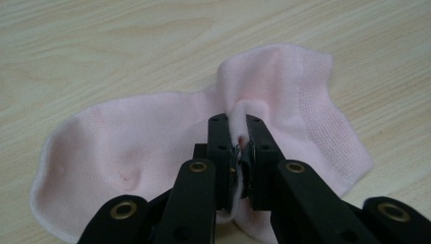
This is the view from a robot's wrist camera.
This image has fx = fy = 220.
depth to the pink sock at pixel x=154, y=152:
9.5 centimeters
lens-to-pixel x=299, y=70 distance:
10.1 centimeters
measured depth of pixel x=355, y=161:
10.3 centimeters
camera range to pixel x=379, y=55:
13.2 centimeters
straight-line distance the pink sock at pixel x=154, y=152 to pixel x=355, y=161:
9.3 centimeters
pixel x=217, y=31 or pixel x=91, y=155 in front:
pixel x=91, y=155
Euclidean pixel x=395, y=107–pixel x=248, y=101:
8.5 centimeters
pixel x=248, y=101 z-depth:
10.3 centimeters
